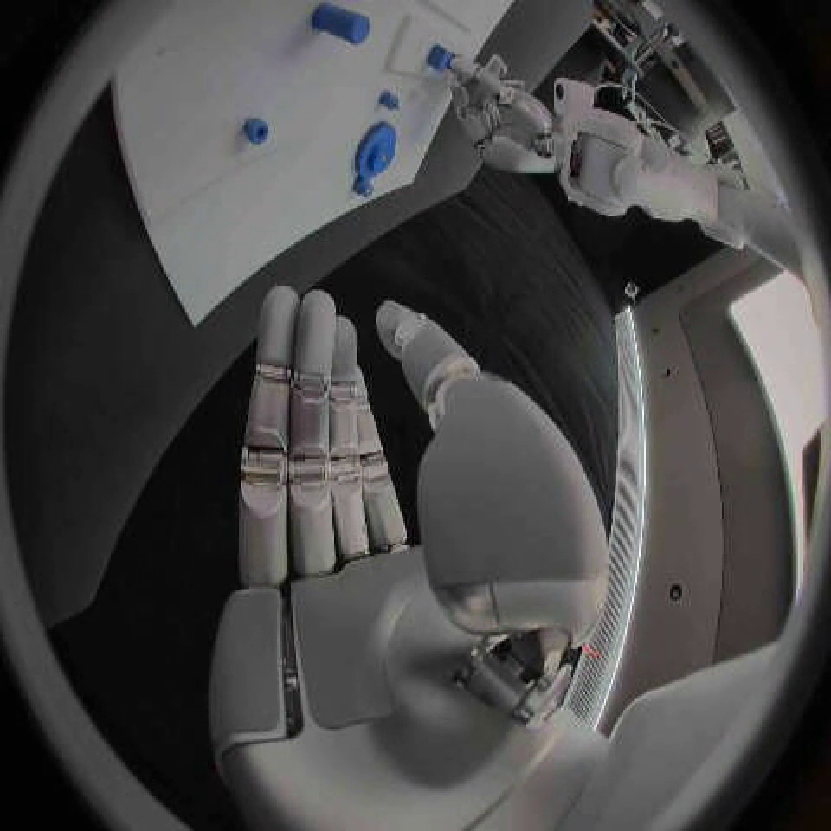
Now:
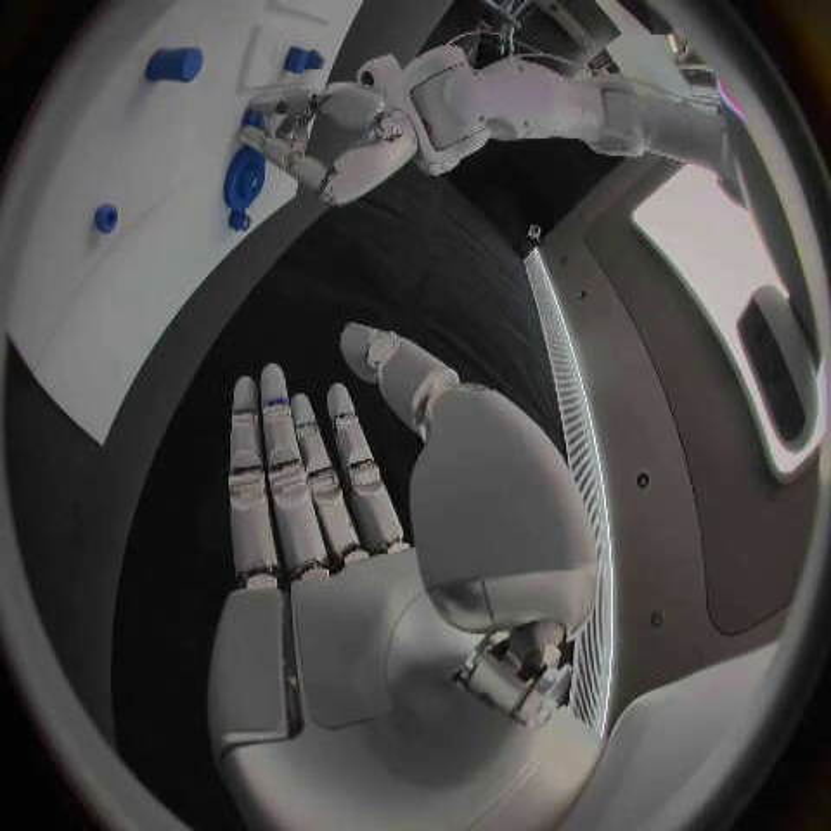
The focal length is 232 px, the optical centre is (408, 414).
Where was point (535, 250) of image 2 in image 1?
[629, 310]
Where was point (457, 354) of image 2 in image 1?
[531, 388]
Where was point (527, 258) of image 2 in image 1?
[618, 316]
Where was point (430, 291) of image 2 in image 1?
[518, 316]
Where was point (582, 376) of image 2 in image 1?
[647, 461]
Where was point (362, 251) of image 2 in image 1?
[461, 255]
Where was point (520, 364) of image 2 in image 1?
[589, 421]
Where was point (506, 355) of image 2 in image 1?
[577, 407]
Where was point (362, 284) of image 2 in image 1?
[455, 286]
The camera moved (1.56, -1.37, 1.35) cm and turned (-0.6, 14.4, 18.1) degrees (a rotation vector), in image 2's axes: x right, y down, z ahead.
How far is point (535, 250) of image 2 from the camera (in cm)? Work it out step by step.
Match in image 1: (629, 310)
Lens distortion: too large to triangulate
Depth by eye ≈ 262.5 cm
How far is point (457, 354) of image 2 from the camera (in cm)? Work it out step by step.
Match in image 1: (531, 388)
Lens distortion: too large to triangulate
Depth by eye ≈ 112.0 cm
